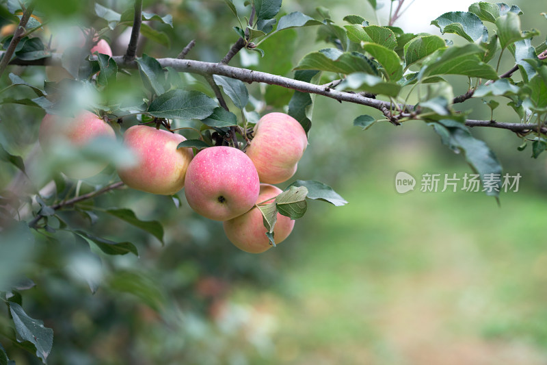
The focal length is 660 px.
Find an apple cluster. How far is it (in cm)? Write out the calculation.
Position in the image: (201, 172)
Opposite edges: (41, 133), (281, 191)
Size in the image = √((281 − 41)² + (191 − 133)²) = 247 px
True size ≈ 25.1 cm
Depth = focal length × true size ÷ size in the image = 660 × 25.1 ÷ 247 = 67.1 cm
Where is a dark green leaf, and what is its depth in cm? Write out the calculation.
Position in the image: (182, 105)
Opposite edges: (148, 107), (217, 105)
Size in the image = √((217 − 148)² + (107 − 105)²) = 69 px
True size ≈ 6.8 cm
Depth = focal length × true size ÷ size in the image = 660 × 6.8 ÷ 69 = 65.0 cm
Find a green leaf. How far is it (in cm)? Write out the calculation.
Position in the image: (337, 62)
Opposite edges: (301, 60), (373, 64)
Size in the image = √((373 − 301)² + (64 − 60)²) = 72 px
True size ≈ 6.5 cm
Depth = focal length × true size ÷ size in the image = 660 × 6.5 ÷ 72 = 59.6 cm
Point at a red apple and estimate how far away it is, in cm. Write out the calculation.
Position in the image: (75, 137)
Opposite edges: (44, 118), (107, 164)
Size in the image = √((107 − 44)² + (164 − 118)²) = 78 px
True size ≈ 7.4 cm
Depth = focal length × true size ÷ size in the image = 660 × 7.4 ÷ 78 = 62.6 cm
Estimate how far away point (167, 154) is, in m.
0.67
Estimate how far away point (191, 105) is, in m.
0.66
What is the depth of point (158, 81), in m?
0.67
